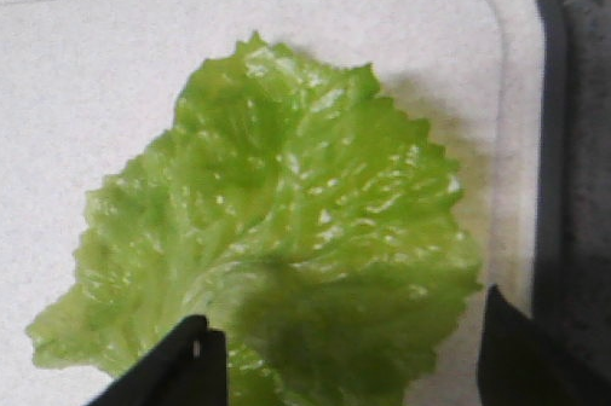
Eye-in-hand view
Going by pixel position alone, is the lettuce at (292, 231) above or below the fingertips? The lettuce at (292, 231) appears above the fingertips in the picture.
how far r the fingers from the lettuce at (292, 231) Around 3.6 cm, I'd say.
